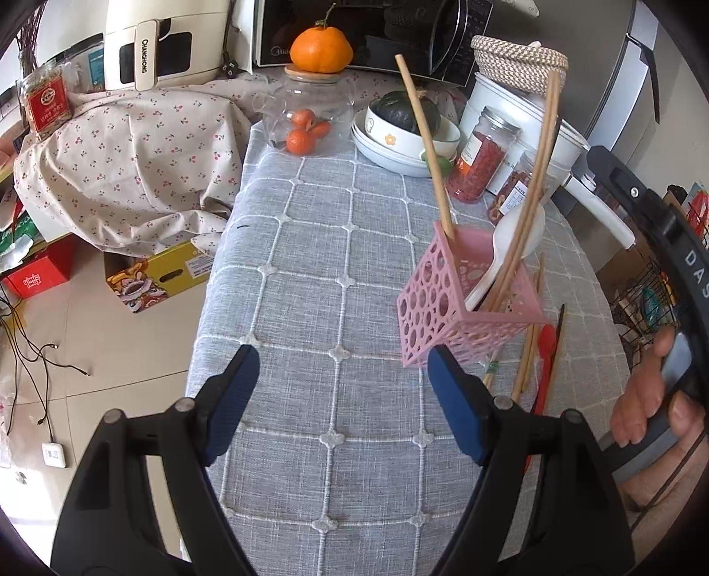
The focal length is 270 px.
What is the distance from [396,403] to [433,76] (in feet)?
1.891

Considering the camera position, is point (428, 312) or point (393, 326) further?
point (393, 326)

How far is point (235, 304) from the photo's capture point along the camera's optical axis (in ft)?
0.730

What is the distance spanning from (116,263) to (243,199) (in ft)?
1.180

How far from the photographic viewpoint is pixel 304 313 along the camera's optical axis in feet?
0.754

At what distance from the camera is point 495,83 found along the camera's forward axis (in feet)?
0.946

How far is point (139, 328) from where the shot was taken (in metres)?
0.484

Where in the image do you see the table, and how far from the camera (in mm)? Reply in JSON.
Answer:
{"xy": [310, 275], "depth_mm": 253}

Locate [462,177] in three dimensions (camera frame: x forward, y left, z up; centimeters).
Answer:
(34.9, -17.4, 14.6)

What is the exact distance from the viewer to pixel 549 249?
353mm

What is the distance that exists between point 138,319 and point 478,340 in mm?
650

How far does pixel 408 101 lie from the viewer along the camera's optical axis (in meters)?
0.320

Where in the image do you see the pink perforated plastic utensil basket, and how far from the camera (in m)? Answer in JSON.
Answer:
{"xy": [448, 310], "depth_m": 0.154}

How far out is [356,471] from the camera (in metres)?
0.162

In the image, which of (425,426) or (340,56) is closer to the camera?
(425,426)

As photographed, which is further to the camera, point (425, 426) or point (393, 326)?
point (393, 326)

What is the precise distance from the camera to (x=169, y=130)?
315 millimetres

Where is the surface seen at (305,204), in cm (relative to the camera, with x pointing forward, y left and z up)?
(30.7, 4.2, 8.6)

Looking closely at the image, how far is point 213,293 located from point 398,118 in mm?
322
